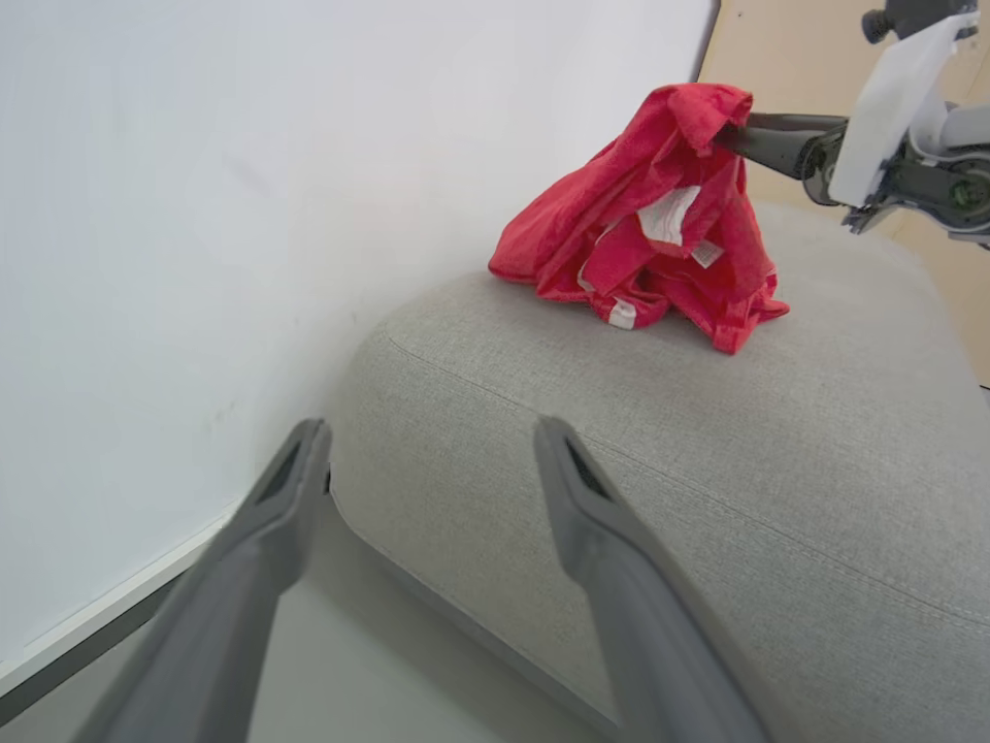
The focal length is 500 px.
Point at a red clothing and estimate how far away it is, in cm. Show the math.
Position in the image: (632, 240)
Endpoints: (596, 156), (753, 329)
Apparent span = sqrt((753 - 596)^2 + (329 - 156)^2) = 234 px
Actual span ≈ 19.5 cm
Depth = focal length * actual span / apparent span = 500 * 19.5 / 234 = 41.7 cm
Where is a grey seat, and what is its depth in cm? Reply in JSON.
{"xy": [802, 455], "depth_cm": 33.7}
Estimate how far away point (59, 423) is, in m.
0.398
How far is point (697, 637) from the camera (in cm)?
6.2
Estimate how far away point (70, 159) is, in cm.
33.4
